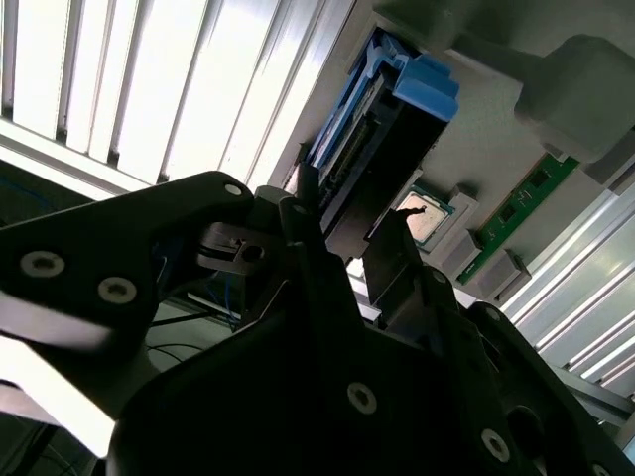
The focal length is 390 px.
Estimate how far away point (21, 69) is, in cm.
26.6
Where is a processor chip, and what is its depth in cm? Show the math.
Pixel: (422, 223)
Endpoints: (403, 201), (436, 229)
Size in pixels = √((436 − 403)² + (229 − 201)²) = 43 px
True size ≈ 3.2 cm
Depth = focal length × true size / size in pixels = 390 × 3.2 / 43 = 29.0 cm
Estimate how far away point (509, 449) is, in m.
0.068
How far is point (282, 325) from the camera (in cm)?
8.2
